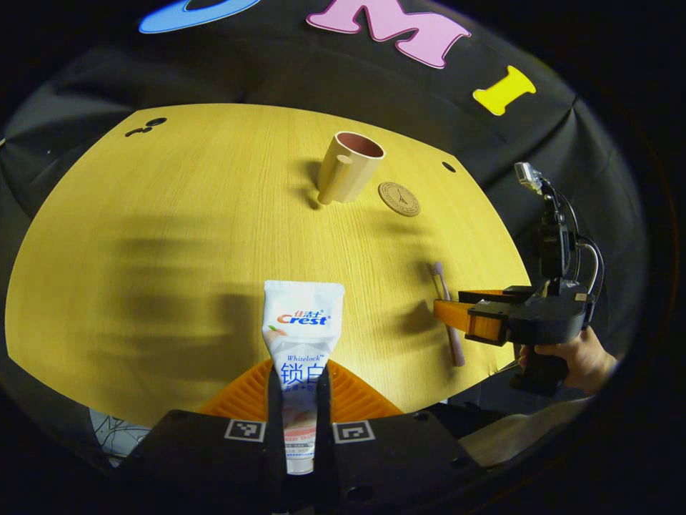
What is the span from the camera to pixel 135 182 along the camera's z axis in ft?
0.739

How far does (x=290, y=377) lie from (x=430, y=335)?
254 mm

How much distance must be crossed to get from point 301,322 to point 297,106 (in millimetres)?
639

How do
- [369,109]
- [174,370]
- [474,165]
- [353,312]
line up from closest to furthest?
1. [174,370]
2. [353,312]
3. [369,109]
4. [474,165]

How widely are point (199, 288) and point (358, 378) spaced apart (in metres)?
0.194

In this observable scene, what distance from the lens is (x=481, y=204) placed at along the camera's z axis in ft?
2.029

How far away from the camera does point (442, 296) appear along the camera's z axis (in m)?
0.347

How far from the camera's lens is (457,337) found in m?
0.306

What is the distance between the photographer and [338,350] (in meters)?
0.237

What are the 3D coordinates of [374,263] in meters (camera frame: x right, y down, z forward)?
(0.045, 0.009, 0.321)

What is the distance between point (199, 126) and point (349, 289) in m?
0.474

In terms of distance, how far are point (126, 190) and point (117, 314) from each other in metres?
0.218

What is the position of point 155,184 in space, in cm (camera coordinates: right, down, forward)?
(-27.3, -13.1, 24.0)

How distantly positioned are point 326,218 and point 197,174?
0.216 metres

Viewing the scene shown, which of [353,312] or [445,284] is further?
[445,284]

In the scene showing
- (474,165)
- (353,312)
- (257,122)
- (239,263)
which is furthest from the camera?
(474,165)

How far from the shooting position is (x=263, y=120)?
1.368 feet

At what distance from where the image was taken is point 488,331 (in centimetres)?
19.5

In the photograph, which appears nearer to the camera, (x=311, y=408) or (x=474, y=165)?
(x=311, y=408)

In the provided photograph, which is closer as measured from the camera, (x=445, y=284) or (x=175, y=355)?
(x=175, y=355)

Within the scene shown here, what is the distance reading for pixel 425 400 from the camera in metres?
0.243

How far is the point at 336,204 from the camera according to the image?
35.2 centimetres

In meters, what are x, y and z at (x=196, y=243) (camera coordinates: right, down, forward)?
(-0.171, -0.020, 0.230)
